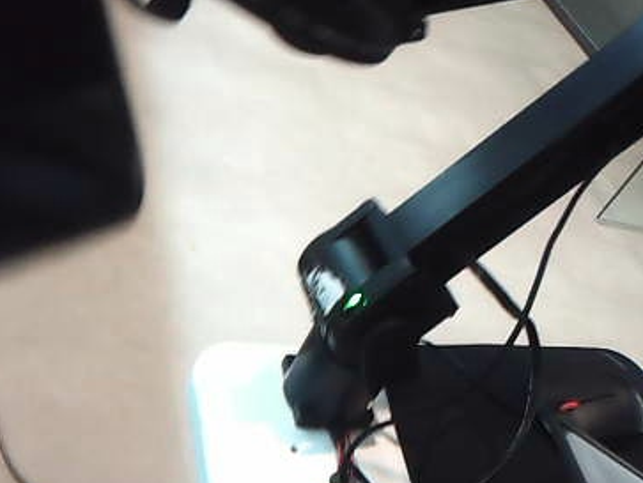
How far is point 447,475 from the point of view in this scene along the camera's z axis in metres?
0.530

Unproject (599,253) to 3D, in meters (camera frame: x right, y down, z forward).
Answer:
(0.934, 0.041, 2.626)

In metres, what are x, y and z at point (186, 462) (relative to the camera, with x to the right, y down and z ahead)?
(-0.223, 0.371, 1.377)

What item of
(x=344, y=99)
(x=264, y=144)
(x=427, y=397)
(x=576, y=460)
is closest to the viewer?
(x=576, y=460)

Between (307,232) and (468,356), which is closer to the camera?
(468,356)

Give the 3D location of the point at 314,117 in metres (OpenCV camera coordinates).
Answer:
(-0.020, -0.377, 2.465)

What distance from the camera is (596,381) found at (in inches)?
26.43

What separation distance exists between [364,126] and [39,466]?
5.173 ft

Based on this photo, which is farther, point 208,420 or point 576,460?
point 208,420

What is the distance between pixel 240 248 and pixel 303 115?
721 mm

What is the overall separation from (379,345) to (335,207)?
170.5 centimetres

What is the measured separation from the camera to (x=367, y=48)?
1.033 ft

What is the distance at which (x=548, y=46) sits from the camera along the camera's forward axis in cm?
403.6

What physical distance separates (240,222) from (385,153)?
71.8cm

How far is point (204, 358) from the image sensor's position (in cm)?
53.6

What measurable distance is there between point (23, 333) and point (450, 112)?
6.241ft

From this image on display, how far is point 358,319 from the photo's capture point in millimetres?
442

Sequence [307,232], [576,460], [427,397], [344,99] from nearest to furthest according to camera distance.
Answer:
[576,460], [427,397], [307,232], [344,99]

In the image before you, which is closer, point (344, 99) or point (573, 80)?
point (573, 80)

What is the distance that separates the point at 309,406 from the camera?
1.688 ft

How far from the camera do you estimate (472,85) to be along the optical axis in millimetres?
3231

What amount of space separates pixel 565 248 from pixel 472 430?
2.098 m

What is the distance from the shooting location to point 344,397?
1.653 feet
